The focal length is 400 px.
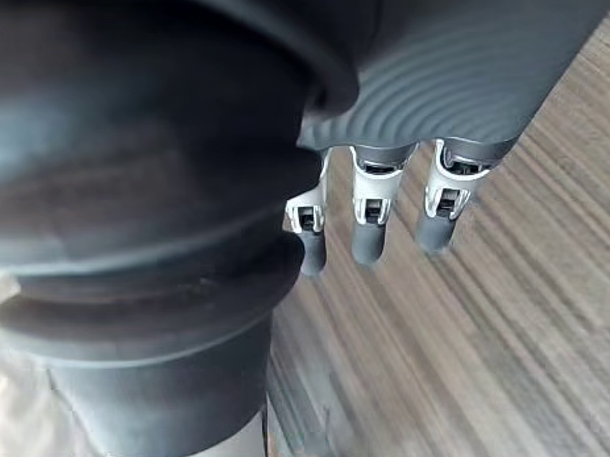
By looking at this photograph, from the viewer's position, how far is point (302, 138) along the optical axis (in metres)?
0.081

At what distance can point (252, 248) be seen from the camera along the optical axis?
0.061 m

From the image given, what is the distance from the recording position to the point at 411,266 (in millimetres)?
619

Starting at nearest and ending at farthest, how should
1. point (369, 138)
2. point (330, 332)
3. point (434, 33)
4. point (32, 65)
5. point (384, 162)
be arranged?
point (32, 65)
point (434, 33)
point (369, 138)
point (384, 162)
point (330, 332)

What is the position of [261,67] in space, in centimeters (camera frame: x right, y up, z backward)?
(-0.6, 2.1, -5.7)

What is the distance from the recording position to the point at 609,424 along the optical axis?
39.6 centimetres

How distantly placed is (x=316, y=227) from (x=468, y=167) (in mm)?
58

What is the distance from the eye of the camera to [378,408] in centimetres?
62.9

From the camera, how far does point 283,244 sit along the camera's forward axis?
0.226 feet

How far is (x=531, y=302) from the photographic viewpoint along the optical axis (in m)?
0.477

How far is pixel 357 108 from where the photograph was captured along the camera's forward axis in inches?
3.41

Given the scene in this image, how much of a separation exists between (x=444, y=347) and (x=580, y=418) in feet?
0.593

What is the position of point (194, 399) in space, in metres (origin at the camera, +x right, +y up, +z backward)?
(-0.017, -0.026, -0.059)

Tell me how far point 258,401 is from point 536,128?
554 mm

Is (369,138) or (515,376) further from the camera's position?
(515,376)

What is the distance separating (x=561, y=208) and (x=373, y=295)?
0.305m

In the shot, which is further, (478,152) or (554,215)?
(554,215)

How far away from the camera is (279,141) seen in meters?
0.063

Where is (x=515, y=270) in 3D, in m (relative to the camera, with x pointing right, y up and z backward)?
(0.270, -0.054, -0.498)

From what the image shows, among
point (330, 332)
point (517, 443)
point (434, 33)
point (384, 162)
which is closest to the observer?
point (434, 33)

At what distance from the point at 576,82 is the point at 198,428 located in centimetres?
57.5

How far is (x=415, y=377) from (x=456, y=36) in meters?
0.595

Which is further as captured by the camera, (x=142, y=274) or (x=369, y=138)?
(x=369, y=138)
